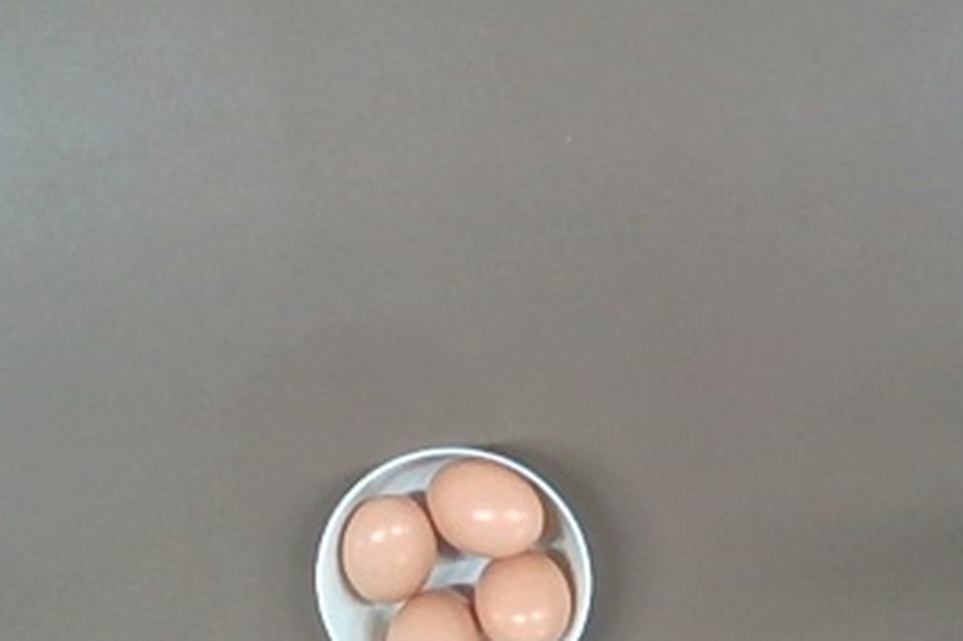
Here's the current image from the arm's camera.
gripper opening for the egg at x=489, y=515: 50 mm.
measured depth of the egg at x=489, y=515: 527 mm.
